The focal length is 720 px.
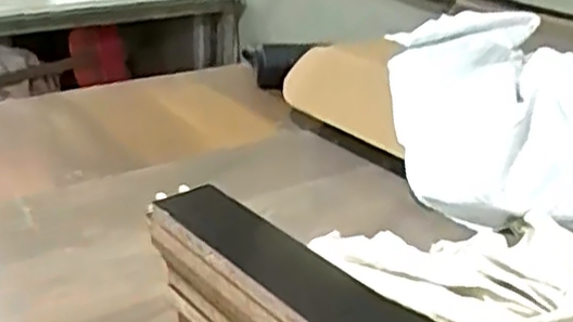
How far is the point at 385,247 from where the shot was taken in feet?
2.225

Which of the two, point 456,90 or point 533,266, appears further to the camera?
point 456,90

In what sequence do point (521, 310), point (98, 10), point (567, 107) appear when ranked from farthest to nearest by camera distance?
point (98, 10)
point (567, 107)
point (521, 310)

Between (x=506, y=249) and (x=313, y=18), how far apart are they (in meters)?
0.876

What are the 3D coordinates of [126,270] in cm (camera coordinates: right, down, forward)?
(-15.0, 10.3, 66.6)

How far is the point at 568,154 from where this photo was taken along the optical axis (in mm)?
725

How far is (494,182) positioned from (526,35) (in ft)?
1.031

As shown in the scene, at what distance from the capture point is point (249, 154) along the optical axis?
870 mm

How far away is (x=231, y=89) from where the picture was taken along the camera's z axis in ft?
3.732

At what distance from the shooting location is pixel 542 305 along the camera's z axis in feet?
1.981

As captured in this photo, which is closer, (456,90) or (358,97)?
(456,90)

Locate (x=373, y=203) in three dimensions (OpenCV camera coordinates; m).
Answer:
(0.096, 0.047, 0.796)

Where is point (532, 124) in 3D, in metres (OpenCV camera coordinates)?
(0.244, -0.037, 0.726)

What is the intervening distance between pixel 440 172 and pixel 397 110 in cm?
10.1

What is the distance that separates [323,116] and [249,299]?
0.568m

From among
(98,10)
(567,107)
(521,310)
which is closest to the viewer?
(521,310)

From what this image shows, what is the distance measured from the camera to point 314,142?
918 mm

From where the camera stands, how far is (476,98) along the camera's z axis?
78.7 cm

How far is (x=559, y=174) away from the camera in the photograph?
0.726m

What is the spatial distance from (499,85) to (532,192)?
0.405ft

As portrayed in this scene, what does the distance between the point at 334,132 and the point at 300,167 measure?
0.175m

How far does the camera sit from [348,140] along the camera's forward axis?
0.991 meters

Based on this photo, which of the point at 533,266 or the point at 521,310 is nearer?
the point at 521,310
